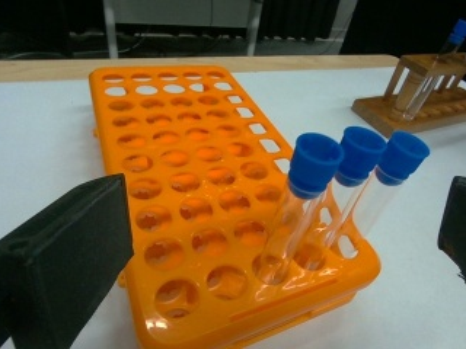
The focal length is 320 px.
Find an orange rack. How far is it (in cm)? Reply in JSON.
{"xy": [197, 149], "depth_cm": 21.1}
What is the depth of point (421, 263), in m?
0.235
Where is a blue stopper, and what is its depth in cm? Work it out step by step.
Pixel: (405, 153)
Opposite edges: (386, 172), (417, 137)
Apparent size = √((417 - 386)² + (172 - 137)²) = 47 px
Real size ≈ 1.9 cm
Distance from the camera = focal length × real size / apparent size = 320 × 1.9 / 47 = 12.9 cm
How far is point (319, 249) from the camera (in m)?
0.156
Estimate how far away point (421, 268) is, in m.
0.232
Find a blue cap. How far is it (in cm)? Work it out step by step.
Pixel: (318, 156)
Opposite edges: (296, 195), (325, 137)
Apparent size = √((325 - 296)² + (195 - 137)²) = 65 px
Real size ≈ 2.3 cm
Distance from the camera = focal length × real size / apparent size = 320 × 2.3 / 65 = 11.3 cm
